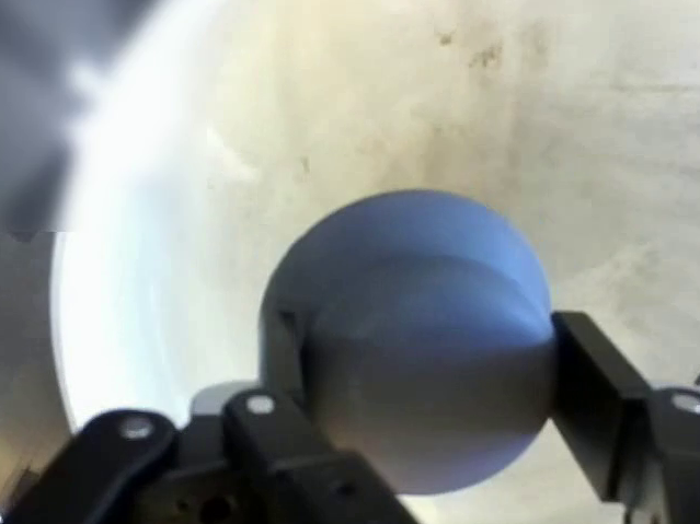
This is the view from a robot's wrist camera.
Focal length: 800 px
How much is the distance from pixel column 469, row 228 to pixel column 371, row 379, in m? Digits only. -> 0.039
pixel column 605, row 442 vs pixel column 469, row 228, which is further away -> pixel column 469, row 228
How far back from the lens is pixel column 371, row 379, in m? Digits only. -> 0.154
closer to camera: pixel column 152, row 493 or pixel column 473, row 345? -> pixel column 152, row 493
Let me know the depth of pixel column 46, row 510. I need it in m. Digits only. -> 0.095
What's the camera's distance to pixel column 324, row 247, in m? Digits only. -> 0.170
